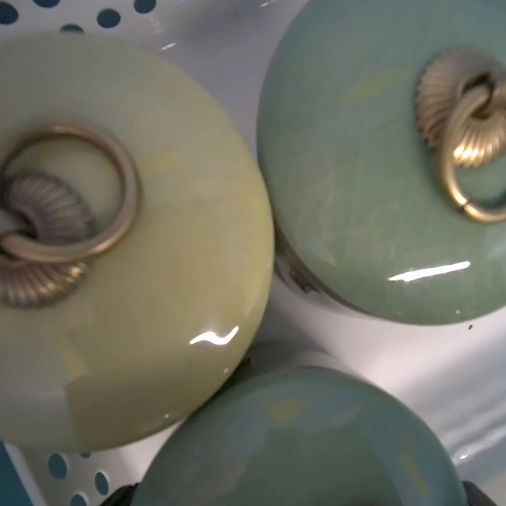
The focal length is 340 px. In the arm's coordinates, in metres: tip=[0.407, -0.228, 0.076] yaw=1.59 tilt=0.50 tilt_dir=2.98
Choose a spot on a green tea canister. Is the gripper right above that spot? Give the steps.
Green tea canister: pixel (293, 472)
Going straight down, the gripper lands at: (299, 487)
Offset right in the image ≈ -0.004 m
Offset up in the image ≈ 0.017 m
Image right, in the arm's axes = (cos(yaw), sin(yaw)) = (cos(1.59), sin(1.59)) = (-0.019, 1.000)
Image up, in the arm's axes = (-sin(yaw), cos(yaw)) = (-1.000, -0.019)
Move = offset right · image right + offset up · image up = -0.004 · (-0.019, 1.000) + 0.017 · (-1.000, -0.019) = (-0.017, -0.004) m
New position = tip + move = (0.407, -0.228) + (-0.017, -0.004) = (0.390, -0.232) m
Length of the move = √((-0.017)² + (-0.004)²) = 0.017 m
Lined up (within 0.02 m)? 0.017 < 0.02, so yes
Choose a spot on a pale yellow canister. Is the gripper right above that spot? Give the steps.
Pale yellow canister: pixel (67, 239)
Going straight down, the gripper lands at: (299, 487)
Offset right in the image ≈ -0.043 m
Offset up in the image ≈ 0.058 m
Image right, in the arm's axes = (cos(yaw), sin(yaw)) = (cos(1.59), sin(1.59)) = (-0.019, 1.000)
Image up, in the arm's axes = (-sin(yaw), cos(yaw)) = (-1.000, -0.019)
Move = offset right · image right + offset up · image up = -0.043 · (-0.019, 1.000) + 0.058 · (-1.000, -0.019) = (-0.057, -0.044) m
New position = tip + move = (0.407, -0.228) + (-0.057, -0.044) = (0.350, -0.272) m
Length of the move = √((-0.057)² + (-0.044)²) = 0.072 m
Lined up (within 0.02 m)? 0.072 ≥ 0.02, so no
